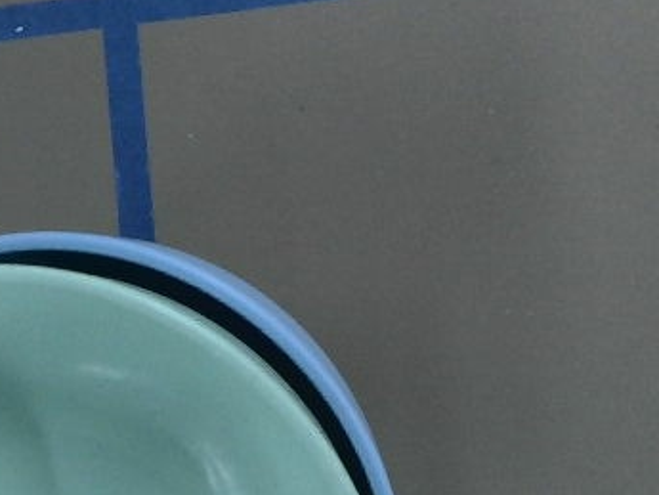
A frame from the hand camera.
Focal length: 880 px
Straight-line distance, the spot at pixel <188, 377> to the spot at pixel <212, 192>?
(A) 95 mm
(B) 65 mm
B
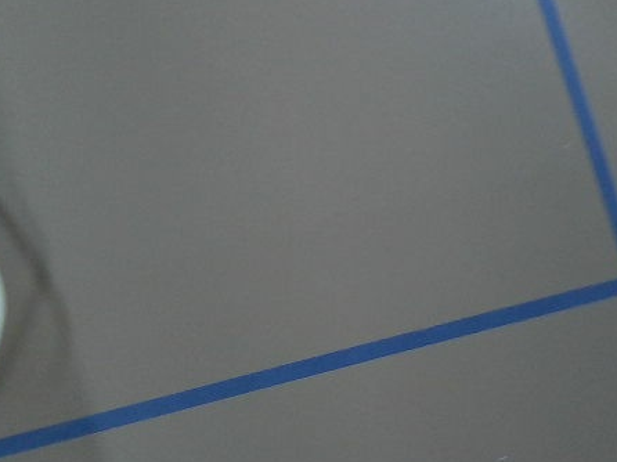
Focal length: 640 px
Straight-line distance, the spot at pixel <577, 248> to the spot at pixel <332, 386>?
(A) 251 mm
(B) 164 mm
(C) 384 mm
B
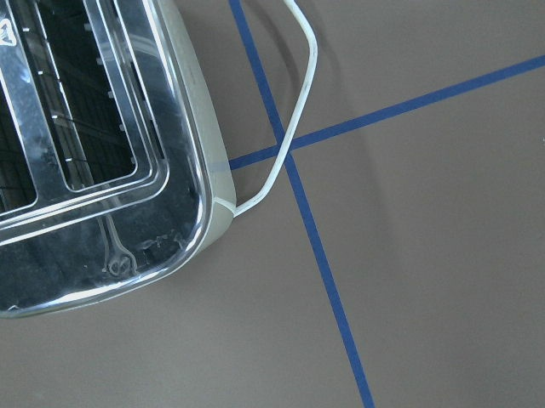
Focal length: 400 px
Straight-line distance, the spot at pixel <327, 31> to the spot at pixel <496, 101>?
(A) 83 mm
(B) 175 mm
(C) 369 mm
B
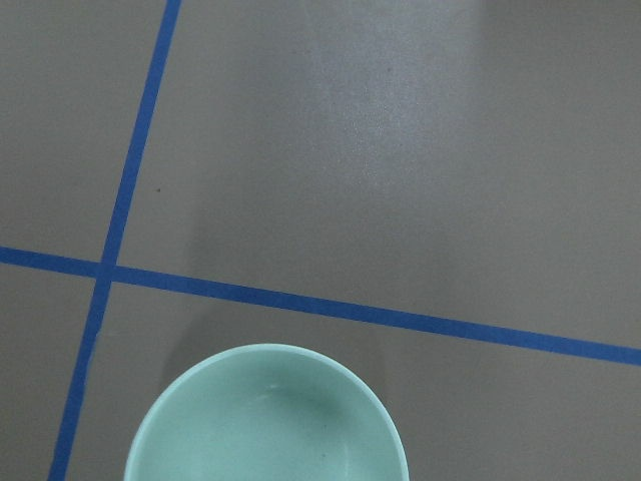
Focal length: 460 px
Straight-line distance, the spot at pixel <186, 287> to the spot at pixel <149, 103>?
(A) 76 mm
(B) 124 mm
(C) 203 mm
B
